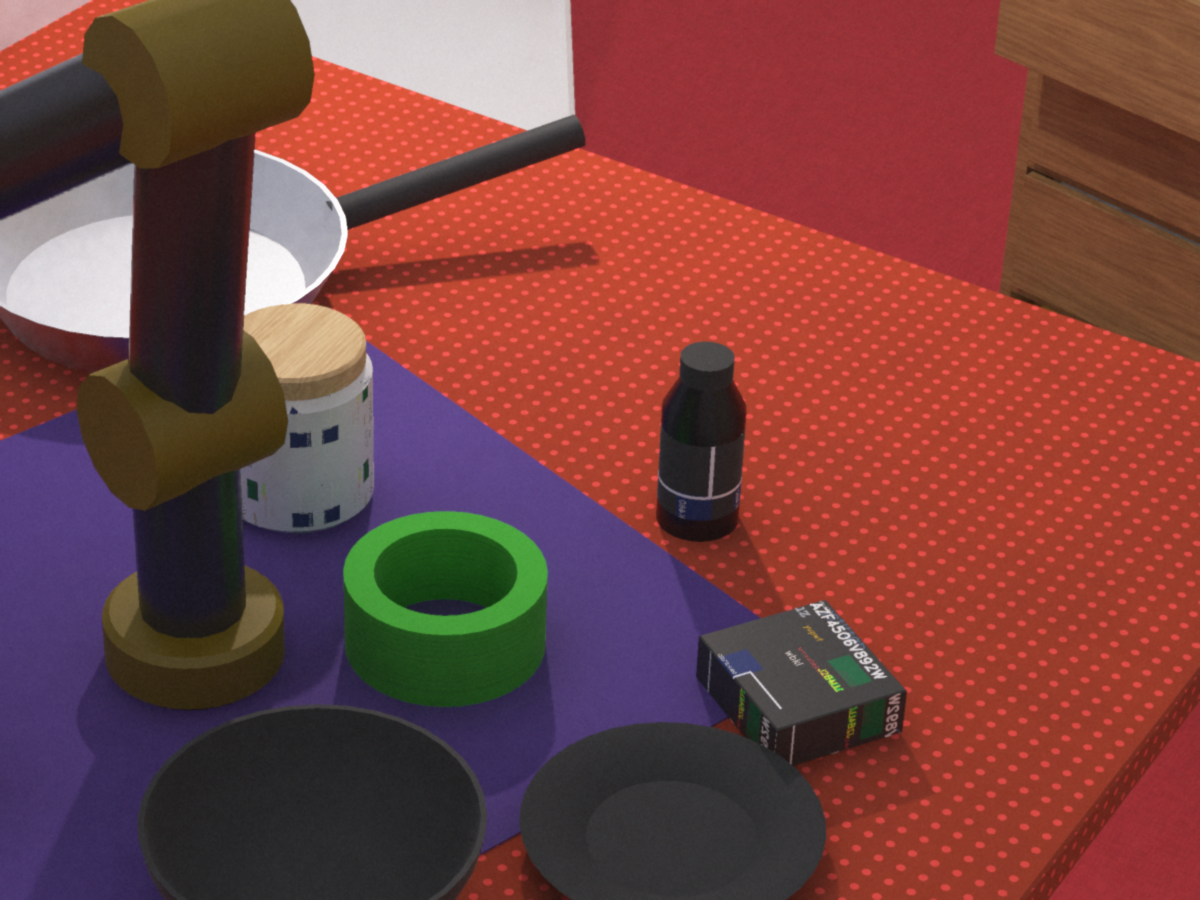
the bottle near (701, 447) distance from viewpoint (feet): 5.5
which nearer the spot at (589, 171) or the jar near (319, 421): jar near (319, 421)
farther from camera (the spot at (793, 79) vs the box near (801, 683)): spot at (793, 79)
